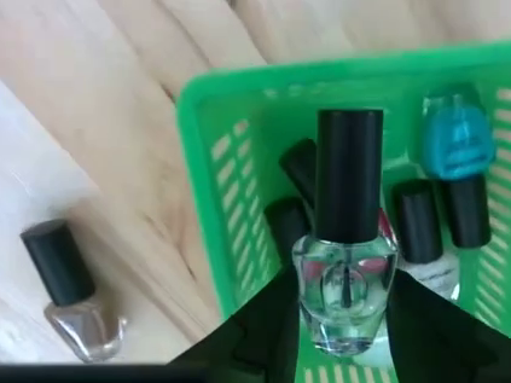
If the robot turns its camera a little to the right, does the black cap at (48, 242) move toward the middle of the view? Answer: No.
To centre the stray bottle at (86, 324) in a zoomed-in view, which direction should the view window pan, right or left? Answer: Left.
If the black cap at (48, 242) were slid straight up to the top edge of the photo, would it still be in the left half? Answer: Yes.
